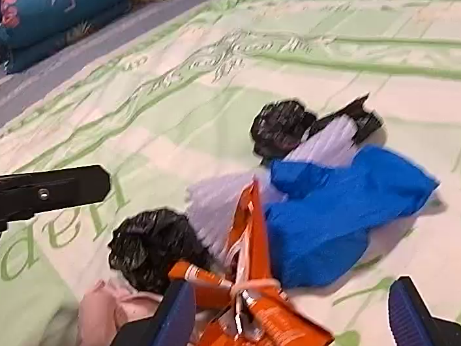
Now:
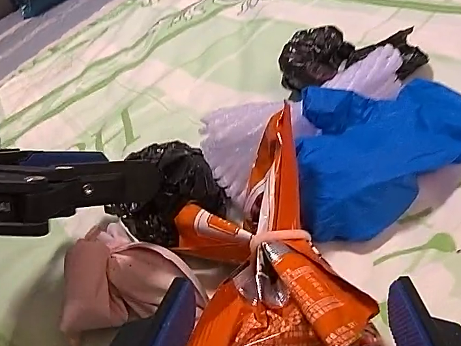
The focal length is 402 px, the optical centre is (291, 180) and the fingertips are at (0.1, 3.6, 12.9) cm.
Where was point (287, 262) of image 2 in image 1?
[261, 304]
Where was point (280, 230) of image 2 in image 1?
[254, 280]
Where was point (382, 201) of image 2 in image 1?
[337, 253]
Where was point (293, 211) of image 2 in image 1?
[264, 265]
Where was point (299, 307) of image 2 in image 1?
[271, 339]
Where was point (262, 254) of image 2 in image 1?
[240, 299]
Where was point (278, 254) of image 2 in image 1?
[253, 298]
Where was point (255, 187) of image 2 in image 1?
[232, 246]
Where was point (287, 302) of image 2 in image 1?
[262, 336]
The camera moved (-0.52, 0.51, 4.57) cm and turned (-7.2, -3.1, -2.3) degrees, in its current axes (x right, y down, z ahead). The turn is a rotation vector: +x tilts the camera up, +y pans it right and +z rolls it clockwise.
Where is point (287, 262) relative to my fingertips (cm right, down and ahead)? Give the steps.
In image 1: (261, 304)
Lens distortion: too large to triangulate
Depth by eye ≈ 15.4 cm
Right of the camera = (x - centre x) · depth / focal length = (287 - 291) · 15.4 / 402 = -0.2 cm
Down from the camera = (y - centre y) · depth / focal length = (262 - 180) · 15.4 / 402 = 3.1 cm
From the fingertips = (right, down, depth) - fingertips = (-0.2, 3.1, 15.4) - (0.1, 3.6, 12.9) = (-0.3, -0.5, 2.5) cm
Between the fingers? no
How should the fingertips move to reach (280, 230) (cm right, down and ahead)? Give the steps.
In image 1: (254, 280)
Lens distortion: small
Corrected for the turn = (254, 280) rotated by (7.2, 3.1, 2.3) degrees = (274, 226)
Shift in x = 274 - 280 = -6 px, too small to triangulate
Depth by eye ≈ 16.5 cm
Right of the camera = (x - centre x) · depth / focal length = (280 - 291) · 16.5 / 402 = -0.5 cm
Down from the camera = (y - centre y) · depth / focal length = (230 - 180) · 16.5 / 402 = 2.1 cm
From the fingertips = (right, down, depth) - fingertips = (-0.5, 2.1, 16.5) - (0.1, 3.6, 12.9) = (-0.6, -1.5, 3.6) cm
Between the fingers? no
